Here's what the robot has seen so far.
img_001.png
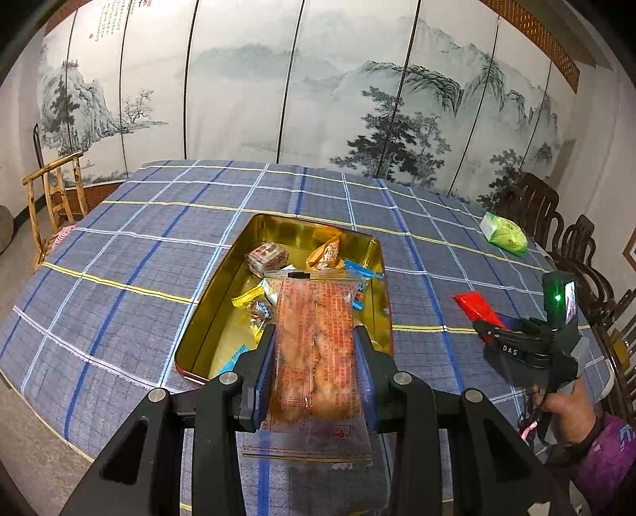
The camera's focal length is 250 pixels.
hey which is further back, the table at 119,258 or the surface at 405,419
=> table at 119,258
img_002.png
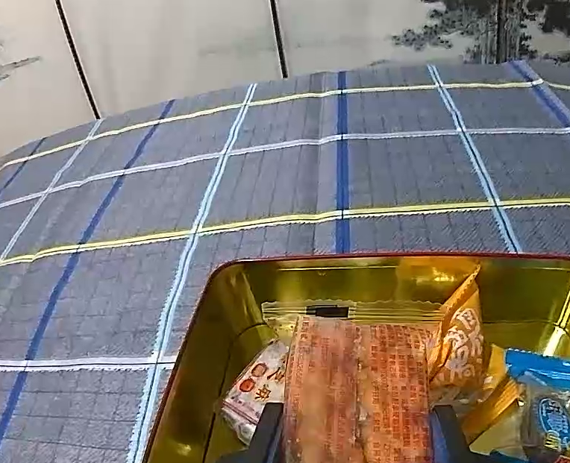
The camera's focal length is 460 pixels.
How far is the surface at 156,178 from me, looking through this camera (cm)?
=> 39.8
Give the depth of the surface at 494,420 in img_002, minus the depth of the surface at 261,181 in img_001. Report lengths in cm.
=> -35.7
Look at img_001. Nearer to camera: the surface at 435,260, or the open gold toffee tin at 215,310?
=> open gold toffee tin at 215,310
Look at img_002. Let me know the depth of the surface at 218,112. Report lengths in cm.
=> 48.9
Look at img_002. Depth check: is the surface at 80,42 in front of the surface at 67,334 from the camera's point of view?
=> no
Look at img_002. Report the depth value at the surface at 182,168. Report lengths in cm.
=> 40.2
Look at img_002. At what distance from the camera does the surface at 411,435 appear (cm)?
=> 10.2
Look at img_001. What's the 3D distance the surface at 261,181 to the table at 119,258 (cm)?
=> 34.9
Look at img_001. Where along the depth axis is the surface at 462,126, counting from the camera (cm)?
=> 95.3
